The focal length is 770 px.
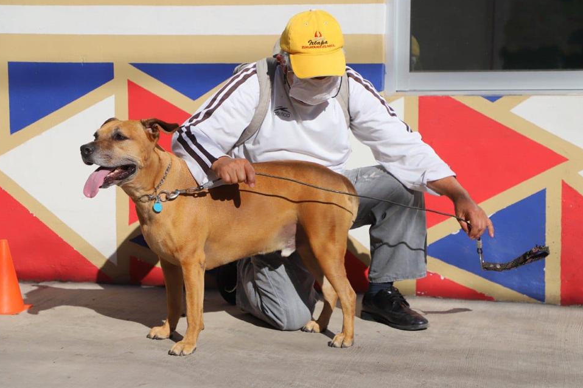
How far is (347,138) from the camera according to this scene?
3912 mm

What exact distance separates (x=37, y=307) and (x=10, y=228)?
2.53ft

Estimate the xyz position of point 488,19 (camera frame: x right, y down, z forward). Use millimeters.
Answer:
(1134, -999, 4410)

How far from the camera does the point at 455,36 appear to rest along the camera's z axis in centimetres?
445

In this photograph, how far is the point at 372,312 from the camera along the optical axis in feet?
13.1

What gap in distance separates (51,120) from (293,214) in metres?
1.91

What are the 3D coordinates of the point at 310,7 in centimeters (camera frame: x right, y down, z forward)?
(11, -106, 438)

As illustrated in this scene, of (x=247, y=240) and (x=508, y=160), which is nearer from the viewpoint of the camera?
(x=247, y=240)

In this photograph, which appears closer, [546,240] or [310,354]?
[310,354]

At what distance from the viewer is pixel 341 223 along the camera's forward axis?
3.55m

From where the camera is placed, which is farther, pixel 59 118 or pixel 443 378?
pixel 59 118

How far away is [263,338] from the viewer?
3.72 m

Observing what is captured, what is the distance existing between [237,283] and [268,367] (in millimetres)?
1000

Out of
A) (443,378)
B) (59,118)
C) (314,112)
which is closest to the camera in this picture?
(443,378)

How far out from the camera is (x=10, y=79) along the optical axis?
4.68 metres

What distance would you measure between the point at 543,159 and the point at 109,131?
93.0 inches

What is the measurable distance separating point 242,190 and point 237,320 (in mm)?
830

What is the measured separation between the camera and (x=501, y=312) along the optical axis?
420 centimetres

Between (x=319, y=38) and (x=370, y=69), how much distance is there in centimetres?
91

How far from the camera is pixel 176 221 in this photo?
338 cm

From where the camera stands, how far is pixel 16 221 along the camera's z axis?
4.75 metres

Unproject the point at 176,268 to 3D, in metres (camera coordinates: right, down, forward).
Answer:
(-0.54, 0.35, 3.66)

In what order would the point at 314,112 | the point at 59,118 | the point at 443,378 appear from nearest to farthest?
the point at 443,378 < the point at 314,112 < the point at 59,118
